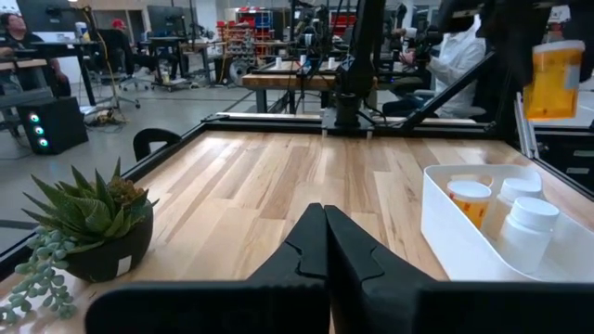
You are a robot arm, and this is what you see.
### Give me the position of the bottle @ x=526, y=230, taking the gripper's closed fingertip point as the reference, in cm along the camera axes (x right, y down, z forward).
21.5, 4.2, 18.5

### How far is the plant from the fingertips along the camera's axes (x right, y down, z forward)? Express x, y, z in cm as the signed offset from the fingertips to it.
-18.9, 1.7, 15.3

